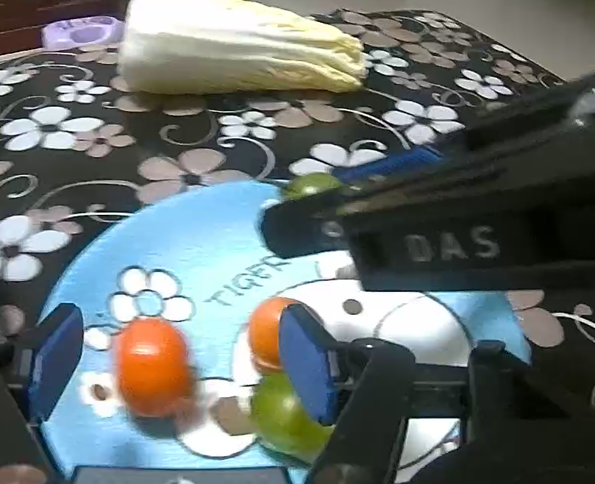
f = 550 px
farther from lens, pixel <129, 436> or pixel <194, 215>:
pixel <194, 215>
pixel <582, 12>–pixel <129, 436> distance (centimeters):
328.5
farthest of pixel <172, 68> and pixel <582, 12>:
pixel <582, 12>
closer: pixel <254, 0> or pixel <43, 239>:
pixel <43, 239>
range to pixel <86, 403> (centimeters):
20.1
